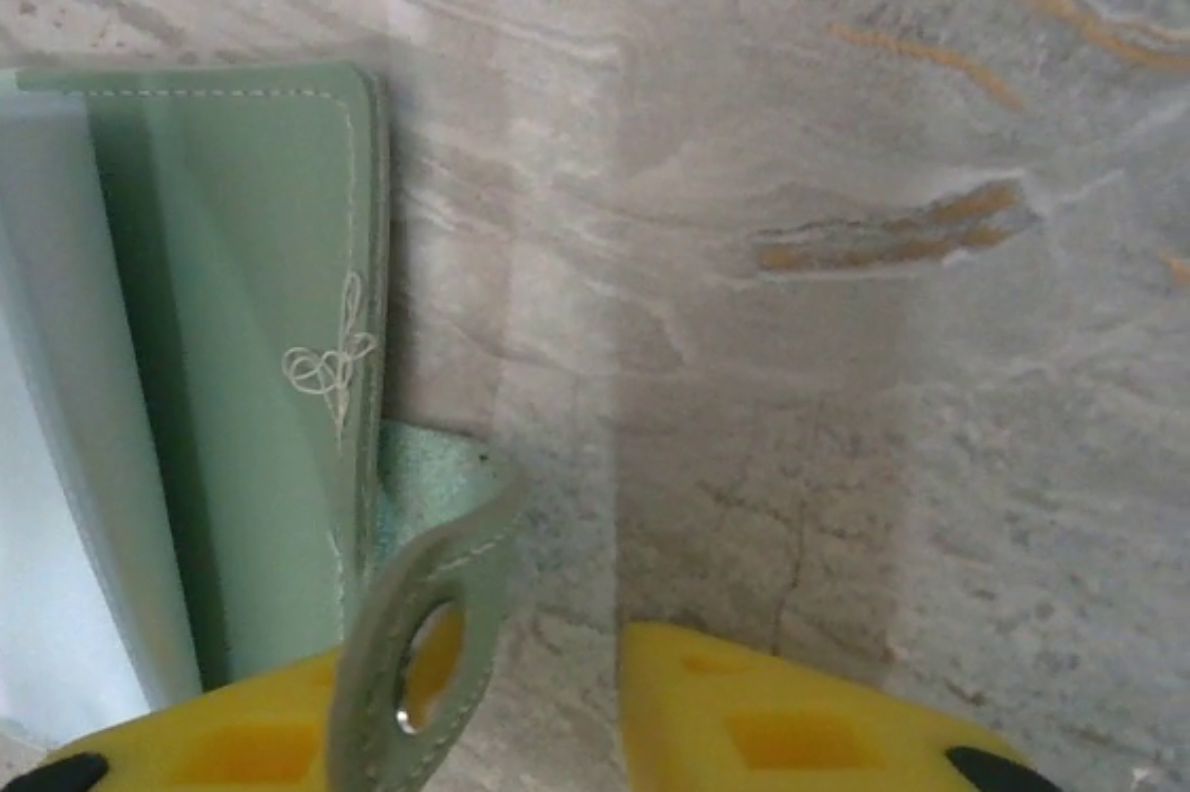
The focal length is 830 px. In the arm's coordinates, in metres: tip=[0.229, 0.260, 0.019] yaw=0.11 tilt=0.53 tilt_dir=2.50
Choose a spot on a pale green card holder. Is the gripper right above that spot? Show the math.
Pale green card holder: pixel (246, 187)
Where the gripper would land: (542, 646)
Offset right in the image ≈ -0.035 m
Offset up in the image ≈ 0.056 m
Image right, in the arm's axes = (cos(yaw), sin(yaw)) = (cos(0.11), sin(0.11)) = (0.994, 0.110)
Image up, in the arm's axes = (-sin(yaw), cos(yaw)) = (-0.110, 0.994)
Move = offset right × image right + offset up × image up = -0.035 × (0.994, 0.110) + 0.056 × (-0.110, 0.994) = (-0.041, 0.052) m
New position = tip + move = (0.229, 0.260) + (-0.041, 0.052) = (0.188, 0.312) m
Length of the move = √((-0.041)² + 0.052²) = 0.066 m
Lined up (within 0.02 m)? 0.066 ≥ 0.02, so no
